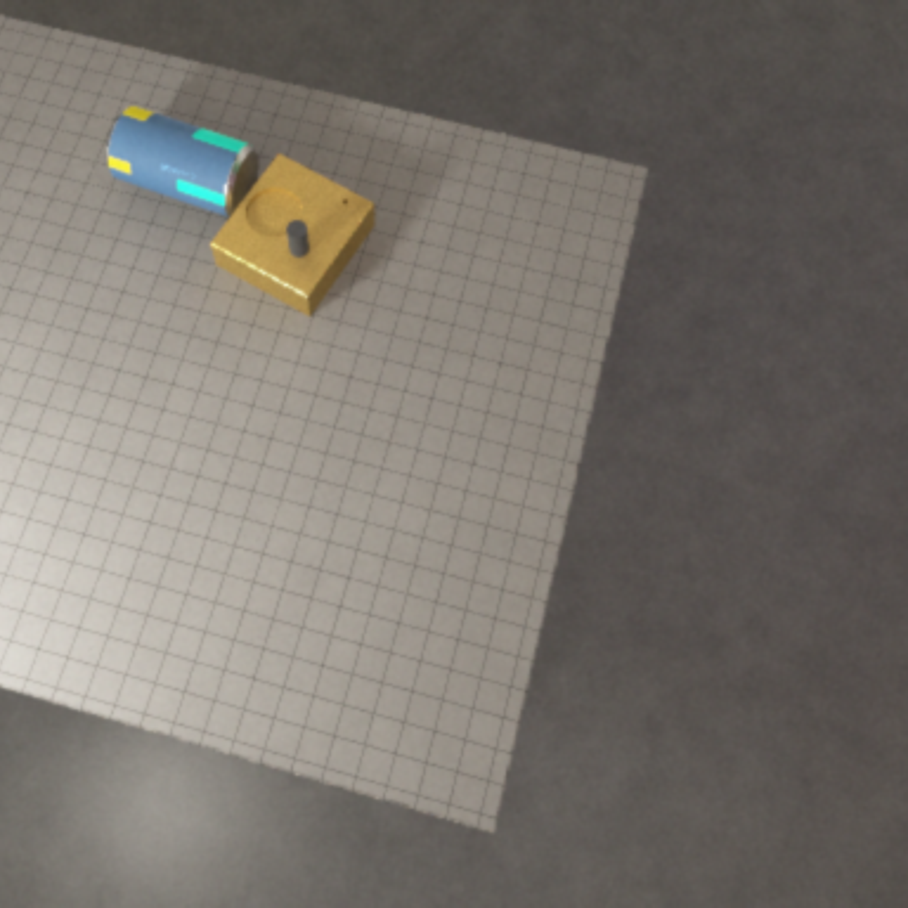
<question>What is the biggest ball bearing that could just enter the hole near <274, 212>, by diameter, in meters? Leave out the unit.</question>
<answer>0.050</answer>
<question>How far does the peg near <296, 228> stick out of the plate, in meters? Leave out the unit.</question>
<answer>0.031</answer>
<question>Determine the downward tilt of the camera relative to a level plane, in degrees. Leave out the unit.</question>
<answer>70</answer>
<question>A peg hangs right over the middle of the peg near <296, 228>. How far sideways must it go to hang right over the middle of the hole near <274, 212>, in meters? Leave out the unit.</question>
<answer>0.043</answer>
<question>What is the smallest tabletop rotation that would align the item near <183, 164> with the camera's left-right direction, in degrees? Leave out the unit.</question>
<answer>20</answer>
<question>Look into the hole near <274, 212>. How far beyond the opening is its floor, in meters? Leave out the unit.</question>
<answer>0.006</answer>
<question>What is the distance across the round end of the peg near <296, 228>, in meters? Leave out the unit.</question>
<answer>0.018</answer>
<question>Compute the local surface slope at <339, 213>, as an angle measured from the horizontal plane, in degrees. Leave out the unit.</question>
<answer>1</answer>
